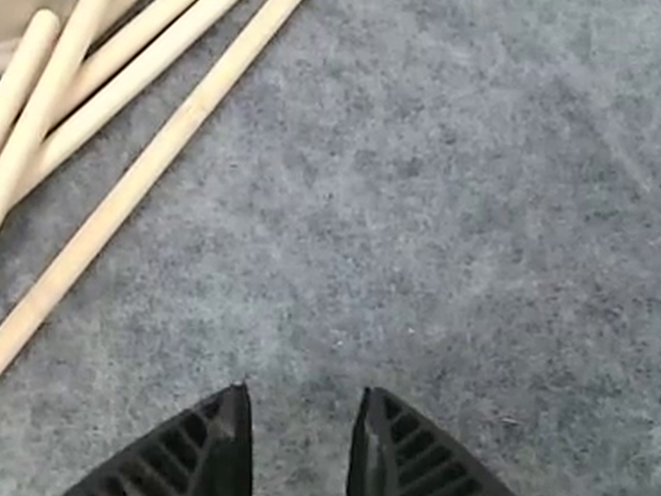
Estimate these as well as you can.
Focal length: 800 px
is the camera less than 30 centimeters away from the spot at <24, 172>
Return a boolean. True
is the camera less than 40 centimeters away from the spot at <585, 190>
Return a boolean. True
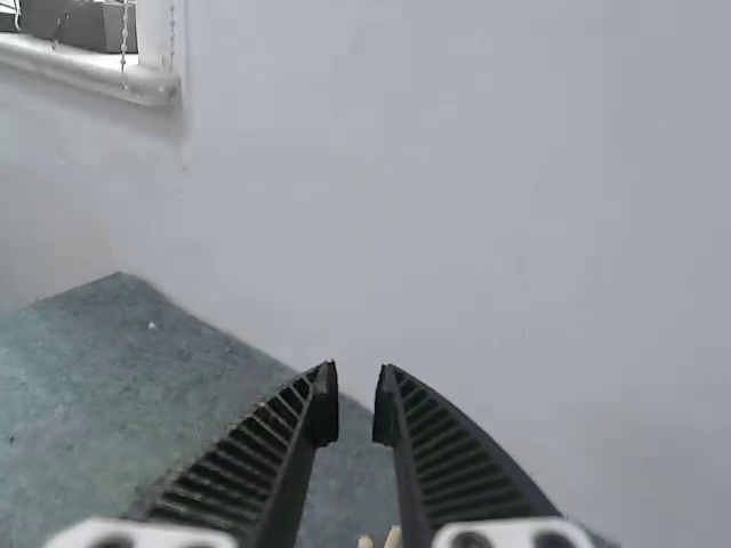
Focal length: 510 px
is the camera less than 70 centimeters away from the spot at <114, 472>
Return a boolean. True
is the camera less than 120 centimeters away from the spot at <151, 81>
Return a boolean. True
